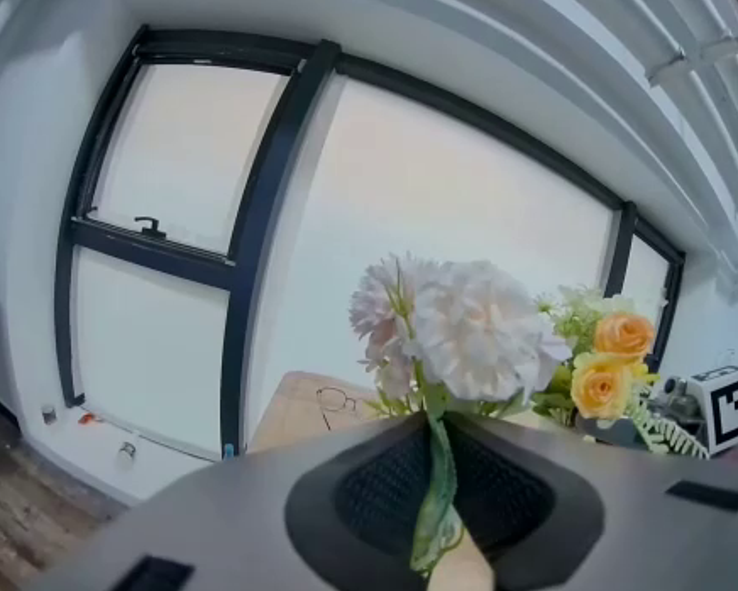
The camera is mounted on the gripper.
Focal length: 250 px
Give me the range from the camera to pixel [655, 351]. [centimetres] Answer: I'd say 109 cm.
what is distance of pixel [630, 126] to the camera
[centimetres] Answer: Estimated at 57 cm.
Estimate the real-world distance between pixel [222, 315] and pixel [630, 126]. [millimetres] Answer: It's about 1752 mm.
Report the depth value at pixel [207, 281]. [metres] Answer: About 0.83 m.
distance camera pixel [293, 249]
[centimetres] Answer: Close to 90 cm.
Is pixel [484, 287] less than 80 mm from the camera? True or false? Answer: false
